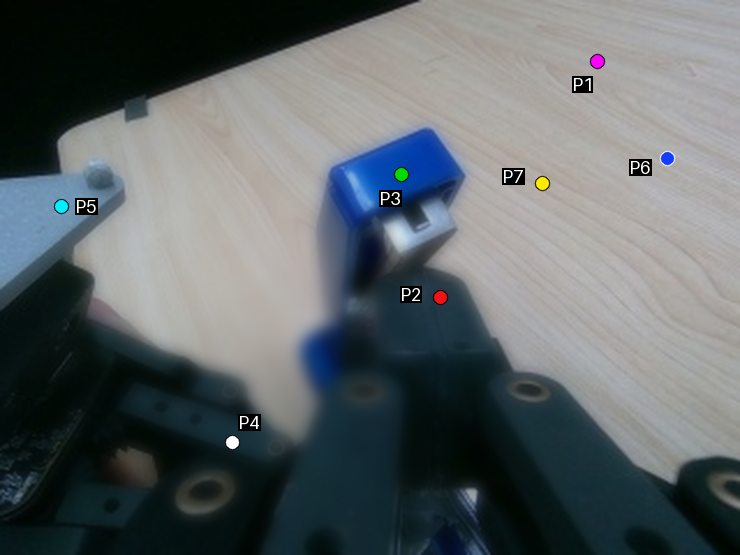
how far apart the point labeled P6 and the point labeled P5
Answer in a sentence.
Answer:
Going straight from the point labeled P6 to the point labeled P5 covers 292mm.
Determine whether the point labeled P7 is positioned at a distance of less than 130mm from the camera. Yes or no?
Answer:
no
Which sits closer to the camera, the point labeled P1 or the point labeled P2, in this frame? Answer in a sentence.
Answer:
Of the point labeled P1 and the point labeled P2, the lower depth value goes to the point labeled P2.
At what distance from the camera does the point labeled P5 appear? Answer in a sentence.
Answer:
The estimated depth of the point labeled P5 from the camera is 99mm.
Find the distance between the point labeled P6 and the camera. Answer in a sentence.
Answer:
In camera coordinates, the point labeled P6 has a depth of 277mm.
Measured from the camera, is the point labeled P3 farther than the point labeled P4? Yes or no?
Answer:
no
